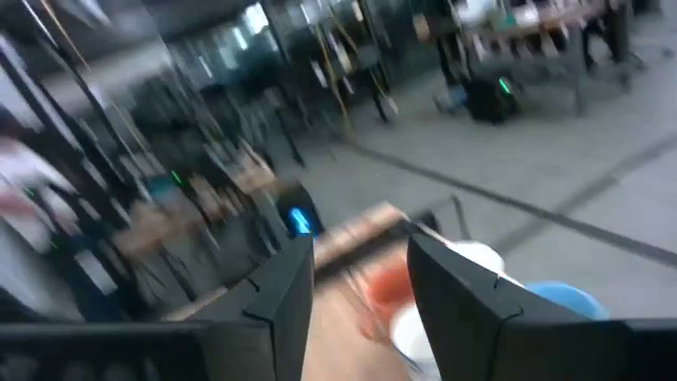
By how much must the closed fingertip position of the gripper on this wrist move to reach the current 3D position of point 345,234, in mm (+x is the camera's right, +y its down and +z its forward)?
(13, 102, 812)

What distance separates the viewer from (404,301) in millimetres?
499

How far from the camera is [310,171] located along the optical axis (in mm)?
4425

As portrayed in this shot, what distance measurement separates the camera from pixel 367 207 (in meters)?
2.916

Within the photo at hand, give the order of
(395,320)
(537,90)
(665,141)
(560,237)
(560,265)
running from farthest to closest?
1. (537,90)
2. (665,141)
3. (560,237)
4. (560,265)
5. (395,320)

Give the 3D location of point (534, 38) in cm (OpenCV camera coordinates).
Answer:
(187.7, -142.5, 323.0)

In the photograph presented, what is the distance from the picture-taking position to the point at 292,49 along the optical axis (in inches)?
178.47

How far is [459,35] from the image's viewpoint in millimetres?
4169

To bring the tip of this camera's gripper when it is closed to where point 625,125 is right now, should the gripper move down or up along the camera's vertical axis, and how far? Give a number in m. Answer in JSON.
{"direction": "up", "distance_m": 0.497}

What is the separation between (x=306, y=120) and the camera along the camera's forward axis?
479.9cm

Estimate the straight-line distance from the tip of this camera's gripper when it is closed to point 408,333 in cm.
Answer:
30.8

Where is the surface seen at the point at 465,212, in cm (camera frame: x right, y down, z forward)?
(87.6, 15.5, 232.9)

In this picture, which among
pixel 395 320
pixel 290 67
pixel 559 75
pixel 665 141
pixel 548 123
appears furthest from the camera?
pixel 290 67

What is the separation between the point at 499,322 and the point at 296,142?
15.923 ft

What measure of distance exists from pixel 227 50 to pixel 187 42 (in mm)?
475

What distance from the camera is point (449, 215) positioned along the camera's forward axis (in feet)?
7.760

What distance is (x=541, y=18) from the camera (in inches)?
118.42

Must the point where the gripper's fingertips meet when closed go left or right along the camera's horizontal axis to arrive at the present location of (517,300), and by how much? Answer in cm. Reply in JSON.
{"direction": "right", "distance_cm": 2.4}

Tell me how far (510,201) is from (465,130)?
1.607 m

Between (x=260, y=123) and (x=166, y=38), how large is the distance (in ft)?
4.868

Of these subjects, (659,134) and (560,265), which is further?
(659,134)

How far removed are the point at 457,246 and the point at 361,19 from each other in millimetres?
4767

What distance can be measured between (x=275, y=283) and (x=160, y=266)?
182.5cm

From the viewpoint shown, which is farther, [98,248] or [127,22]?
[127,22]

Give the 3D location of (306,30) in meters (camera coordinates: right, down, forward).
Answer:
(-0.396, -2.088, 4.509)

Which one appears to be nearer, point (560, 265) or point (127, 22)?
point (560, 265)

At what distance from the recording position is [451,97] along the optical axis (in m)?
4.425
